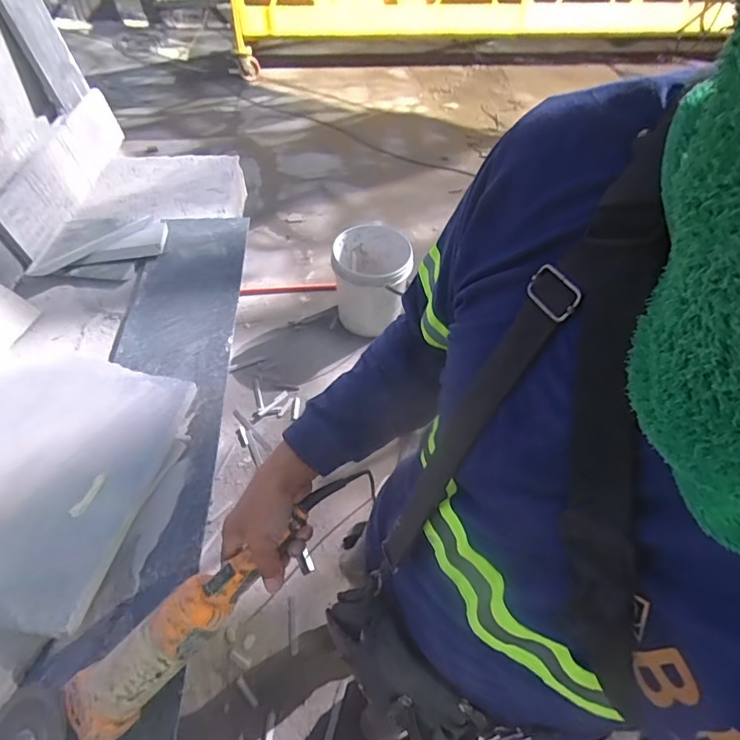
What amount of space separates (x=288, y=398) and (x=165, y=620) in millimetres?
1240

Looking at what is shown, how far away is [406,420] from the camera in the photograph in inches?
20.45

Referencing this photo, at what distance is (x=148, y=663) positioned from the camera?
49.2 cm

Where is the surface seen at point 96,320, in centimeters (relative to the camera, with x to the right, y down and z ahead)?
(-53.4, -9.7, 94.1)

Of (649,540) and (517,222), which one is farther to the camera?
(517,222)

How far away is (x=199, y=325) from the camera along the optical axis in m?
0.919

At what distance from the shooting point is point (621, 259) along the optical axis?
0.664 feet

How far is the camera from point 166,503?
70.3 centimetres

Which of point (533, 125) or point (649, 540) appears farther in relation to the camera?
point (533, 125)

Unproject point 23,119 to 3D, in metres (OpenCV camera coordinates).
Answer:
(-0.791, -0.571, 1.099)

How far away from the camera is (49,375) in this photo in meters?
0.817

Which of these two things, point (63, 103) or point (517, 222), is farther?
point (63, 103)

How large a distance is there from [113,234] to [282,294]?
104.1cm

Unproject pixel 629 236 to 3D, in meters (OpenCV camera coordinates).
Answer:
(0.107, -0.055, 0.198)

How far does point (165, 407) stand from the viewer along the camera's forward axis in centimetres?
75.2

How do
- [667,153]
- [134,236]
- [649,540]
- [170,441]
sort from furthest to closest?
1. [134,236]
2. [170,441]
3. [649,540]
4. [667,153]

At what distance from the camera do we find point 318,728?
1154 millimetres

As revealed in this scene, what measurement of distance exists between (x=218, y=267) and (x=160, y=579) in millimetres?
628

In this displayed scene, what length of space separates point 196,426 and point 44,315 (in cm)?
44.0

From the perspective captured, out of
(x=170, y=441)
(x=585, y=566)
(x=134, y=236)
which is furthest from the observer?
(x=134, y=236)

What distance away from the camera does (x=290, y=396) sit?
172.2cm

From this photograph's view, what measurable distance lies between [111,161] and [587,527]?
1446 millimetres
